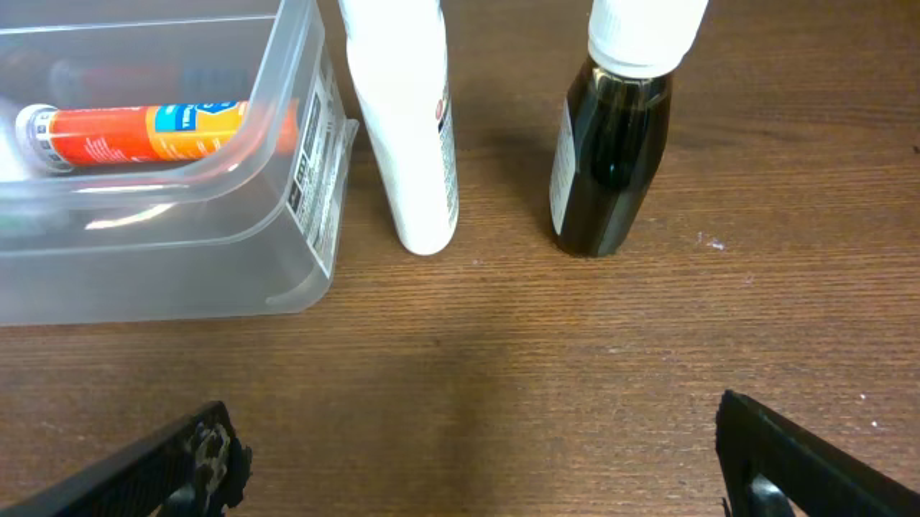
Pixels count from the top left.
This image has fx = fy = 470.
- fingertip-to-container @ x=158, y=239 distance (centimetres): 11.1
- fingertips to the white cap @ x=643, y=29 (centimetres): 11.4
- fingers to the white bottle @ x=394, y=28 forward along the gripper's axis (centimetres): 6.9
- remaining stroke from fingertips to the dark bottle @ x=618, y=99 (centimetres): 8.1
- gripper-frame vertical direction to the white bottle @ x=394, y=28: up
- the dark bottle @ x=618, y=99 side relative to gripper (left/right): right
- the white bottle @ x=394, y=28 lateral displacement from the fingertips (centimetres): 1.7 to the left
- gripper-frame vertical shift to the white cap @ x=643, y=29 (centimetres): 7.5 up
